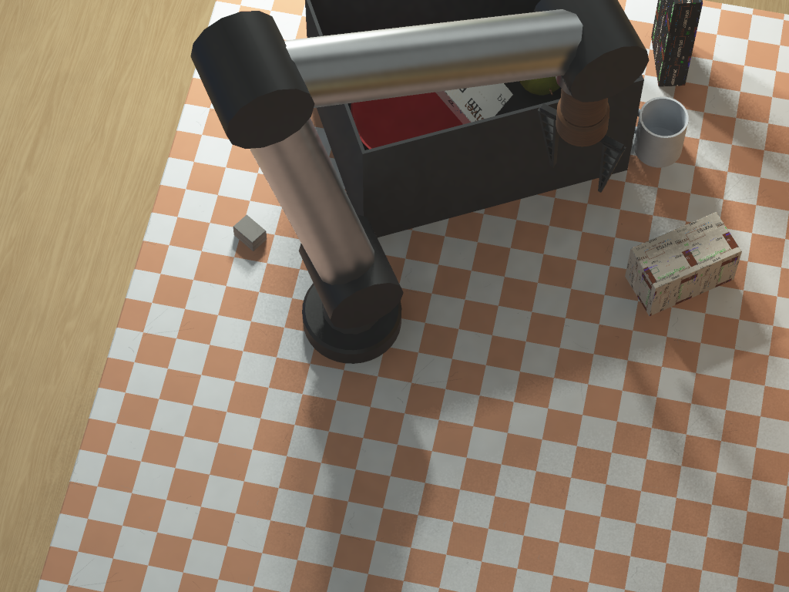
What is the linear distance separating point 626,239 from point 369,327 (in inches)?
15.08

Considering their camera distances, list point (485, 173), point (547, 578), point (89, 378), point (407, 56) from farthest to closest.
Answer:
point (89, 378) → point (485, 173) → point (547, 578) → point (407, 56)

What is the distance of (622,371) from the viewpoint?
2.828 metres

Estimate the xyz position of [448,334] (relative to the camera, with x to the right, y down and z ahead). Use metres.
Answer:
(0.072, 0.051, 2.853)

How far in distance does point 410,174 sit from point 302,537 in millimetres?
490

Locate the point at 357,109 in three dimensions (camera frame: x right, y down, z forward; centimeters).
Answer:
(-5.1, -25.6, 296.8)

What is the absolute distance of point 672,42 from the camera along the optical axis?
294.8 centimetres

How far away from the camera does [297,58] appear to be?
7.485 ft

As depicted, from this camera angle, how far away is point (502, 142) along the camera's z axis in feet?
9.221

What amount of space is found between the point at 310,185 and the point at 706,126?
2.560 feet

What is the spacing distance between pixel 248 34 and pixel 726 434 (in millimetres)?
903

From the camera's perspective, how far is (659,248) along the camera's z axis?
2829 millimetres

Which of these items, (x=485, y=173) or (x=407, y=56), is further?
(x=485, y=173)

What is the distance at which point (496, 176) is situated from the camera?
2882 millimetres

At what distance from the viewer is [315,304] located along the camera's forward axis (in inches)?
111.58

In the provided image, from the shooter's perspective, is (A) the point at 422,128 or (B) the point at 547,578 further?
(A) the point at 422,128

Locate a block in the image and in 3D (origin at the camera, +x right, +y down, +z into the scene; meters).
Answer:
(250, 233), at (-0.194, -0.084, 2.898)

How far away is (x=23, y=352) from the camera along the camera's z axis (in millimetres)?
3633
